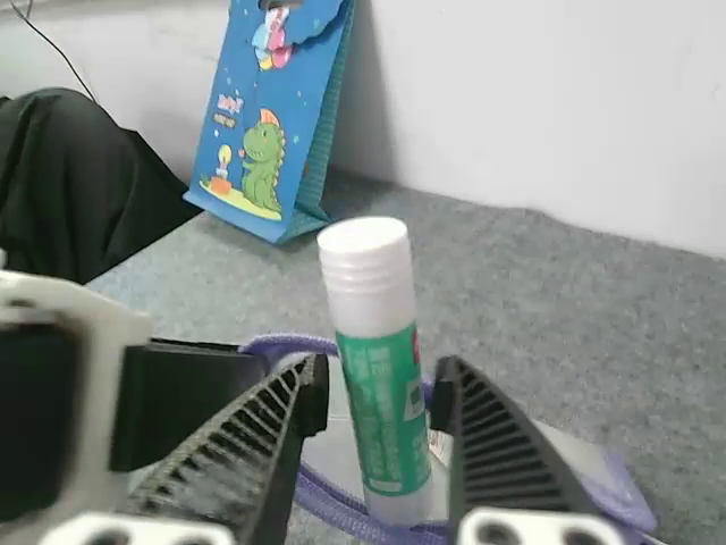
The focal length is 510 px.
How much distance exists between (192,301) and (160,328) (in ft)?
0.129

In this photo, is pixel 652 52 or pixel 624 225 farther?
pixel 624 225

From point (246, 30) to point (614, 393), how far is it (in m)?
0.518

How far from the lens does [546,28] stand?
1.308 feet

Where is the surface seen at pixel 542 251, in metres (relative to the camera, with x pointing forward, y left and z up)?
(0.455, -0.150, 0.019)

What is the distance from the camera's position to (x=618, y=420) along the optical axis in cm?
31.6

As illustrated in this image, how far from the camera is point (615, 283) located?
1.338 ft

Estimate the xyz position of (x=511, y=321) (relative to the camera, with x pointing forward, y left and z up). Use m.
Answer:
(0.396, -0.106, -0.038)

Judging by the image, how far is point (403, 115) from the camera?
0.541 meters

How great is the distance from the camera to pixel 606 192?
44.0 cm

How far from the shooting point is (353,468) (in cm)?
32.5

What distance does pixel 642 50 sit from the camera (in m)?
0.363

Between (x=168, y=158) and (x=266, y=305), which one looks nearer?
(x=266, y=305)

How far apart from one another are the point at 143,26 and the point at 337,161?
452mm

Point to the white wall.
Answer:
[545,102]

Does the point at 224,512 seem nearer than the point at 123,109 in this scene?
Yes

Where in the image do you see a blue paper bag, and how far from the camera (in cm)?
[273,126], 53.8 cm

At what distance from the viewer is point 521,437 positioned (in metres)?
0.093

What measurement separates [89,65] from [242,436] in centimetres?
120.3

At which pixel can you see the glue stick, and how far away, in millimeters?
(365, 285), 112 millimeters
